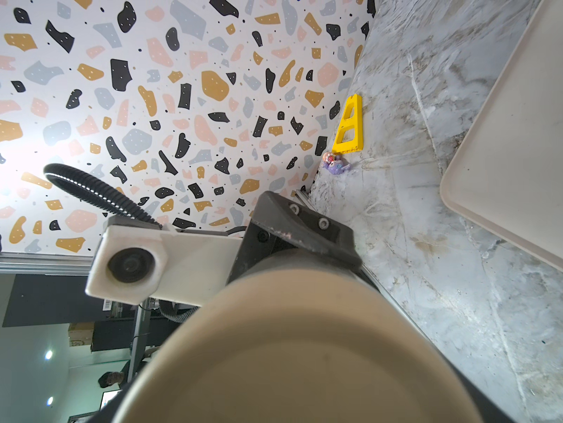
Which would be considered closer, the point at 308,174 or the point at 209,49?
the point at 209,49

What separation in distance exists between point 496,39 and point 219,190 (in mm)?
625

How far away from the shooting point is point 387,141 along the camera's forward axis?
443mm

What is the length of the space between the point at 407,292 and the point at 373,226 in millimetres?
128

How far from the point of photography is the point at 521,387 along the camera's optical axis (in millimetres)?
232

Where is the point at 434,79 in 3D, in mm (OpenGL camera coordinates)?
(253, 202, -370)

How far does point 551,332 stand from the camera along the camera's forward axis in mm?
217

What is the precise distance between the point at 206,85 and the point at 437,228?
1.817 ft

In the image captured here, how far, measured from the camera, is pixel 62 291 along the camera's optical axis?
73.5cm

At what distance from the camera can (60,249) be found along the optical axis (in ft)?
2.033

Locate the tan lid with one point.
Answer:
(295,348)

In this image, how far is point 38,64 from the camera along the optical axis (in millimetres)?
480

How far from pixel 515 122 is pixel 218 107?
564 millimetres

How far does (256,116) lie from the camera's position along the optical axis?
0.628 meters

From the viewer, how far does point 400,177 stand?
40.5cm

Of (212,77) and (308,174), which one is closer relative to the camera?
(212,77)

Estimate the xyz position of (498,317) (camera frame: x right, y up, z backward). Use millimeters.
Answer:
(253, -114, -256)

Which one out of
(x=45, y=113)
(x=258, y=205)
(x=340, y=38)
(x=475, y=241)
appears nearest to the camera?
(x=258, y=205)
